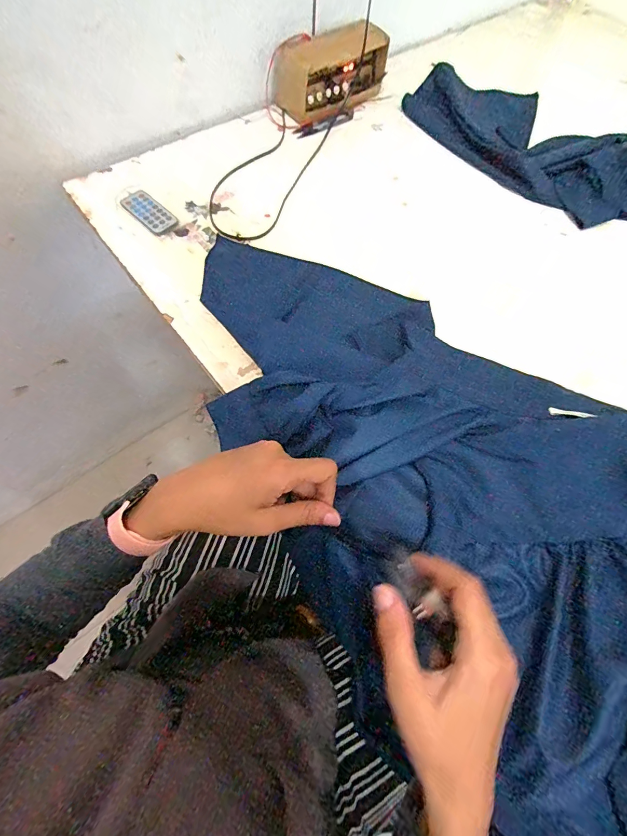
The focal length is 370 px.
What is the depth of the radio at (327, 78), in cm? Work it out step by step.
Opposite edges: (270, 73), (385, 73)
Actual size across the line of sight ≈ 19.0 cm
Size in the image = 385 - 270 = 115 px
Depth = focal length × actual size / size in the image = 370 × 19.0 / 115 = 61.1 cm
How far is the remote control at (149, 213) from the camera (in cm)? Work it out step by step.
Opposite edges: (128, 193), (171, 231)
Actual size across the line of sight ≈ 8.1 cm
Size in the image = √((171 - 128)² + (231 - 193)²) = 57 px
Depth = focal length × actual size / size in the image = 370 × 8.1 / 57 = 52.6 cm
